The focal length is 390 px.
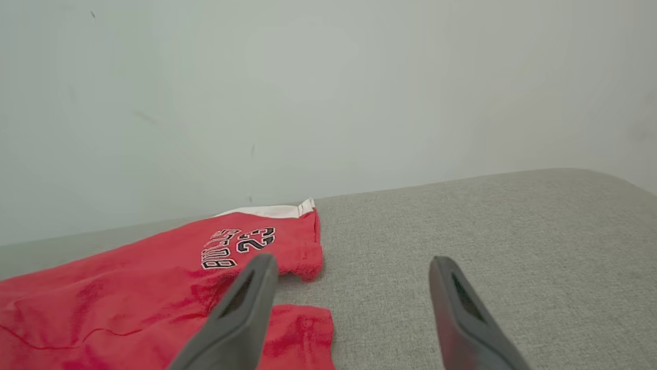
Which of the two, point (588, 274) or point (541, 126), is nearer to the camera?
point (588, 274)

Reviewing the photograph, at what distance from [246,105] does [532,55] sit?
463mm

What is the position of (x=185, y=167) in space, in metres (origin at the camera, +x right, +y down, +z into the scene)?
(-0.242, -0.027, 0.676)

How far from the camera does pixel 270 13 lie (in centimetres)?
57.6

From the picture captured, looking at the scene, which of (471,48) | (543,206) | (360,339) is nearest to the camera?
(360,339)

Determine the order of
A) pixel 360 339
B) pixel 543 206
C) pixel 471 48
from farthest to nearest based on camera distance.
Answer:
1. pixel 471 48
2. pixel 543 206
3. pixel 360 339

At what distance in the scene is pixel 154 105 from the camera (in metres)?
0.631

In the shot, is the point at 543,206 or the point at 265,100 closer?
the point at 543,206

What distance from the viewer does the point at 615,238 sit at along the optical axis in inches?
11.65

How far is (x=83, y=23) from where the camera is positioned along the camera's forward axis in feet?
1.905

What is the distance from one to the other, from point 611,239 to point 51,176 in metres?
0.792

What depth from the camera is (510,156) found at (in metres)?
0.685

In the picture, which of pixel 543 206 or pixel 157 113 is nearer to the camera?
pixel 543 206

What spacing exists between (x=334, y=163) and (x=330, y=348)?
47.5cm

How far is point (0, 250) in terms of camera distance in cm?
45.7

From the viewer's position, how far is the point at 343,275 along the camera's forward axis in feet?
0.952

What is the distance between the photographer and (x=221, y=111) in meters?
0.637

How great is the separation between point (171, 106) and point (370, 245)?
1.479ft

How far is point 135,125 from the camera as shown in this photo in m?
0.643

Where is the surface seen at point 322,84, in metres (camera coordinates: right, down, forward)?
(-0.009, -0.156, 0.622)

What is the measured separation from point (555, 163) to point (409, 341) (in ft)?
2.019

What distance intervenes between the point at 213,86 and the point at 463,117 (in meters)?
0.407

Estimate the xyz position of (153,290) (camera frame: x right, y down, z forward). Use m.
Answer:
(-0.122, 0.074, 0.273)
